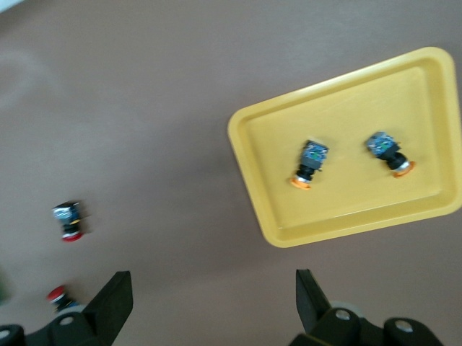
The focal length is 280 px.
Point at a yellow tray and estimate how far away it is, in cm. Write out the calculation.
Location: (403, 96)
Edges: (334, 79), (383, 226)
Span in the image = sqrt((383 - 334)^2 + (226 - 79)^2) = 155 px
Actual span: about 25.9 cm
Distance from the camera = focal length * actual span / span in the image = 280 * 25.9 / 155 = 46.8 cm
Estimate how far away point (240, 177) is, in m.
0.514
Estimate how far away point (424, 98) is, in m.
0.424
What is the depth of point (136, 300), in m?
0.649
